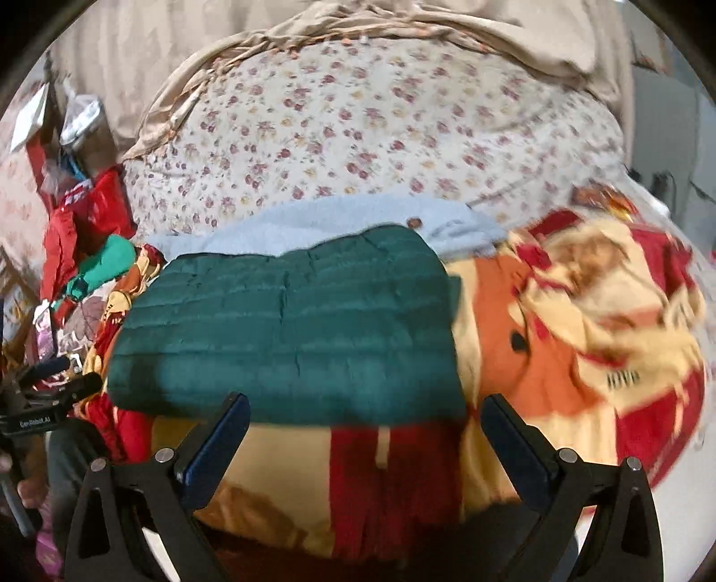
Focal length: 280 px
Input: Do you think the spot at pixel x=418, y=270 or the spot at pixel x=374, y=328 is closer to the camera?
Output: spot at pixel x=374, y=328
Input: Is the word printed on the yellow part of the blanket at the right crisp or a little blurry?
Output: A little blurry
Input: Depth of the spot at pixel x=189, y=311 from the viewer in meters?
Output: 0.295
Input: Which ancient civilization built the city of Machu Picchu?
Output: The Inca civilization built Machu Picchu.
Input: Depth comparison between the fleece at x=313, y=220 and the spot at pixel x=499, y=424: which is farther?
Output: fleece at x=313, y=220
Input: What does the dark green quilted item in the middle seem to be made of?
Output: Padded fabric
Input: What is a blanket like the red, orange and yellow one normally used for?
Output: It is normally used to keep someone warm, especially in bed.
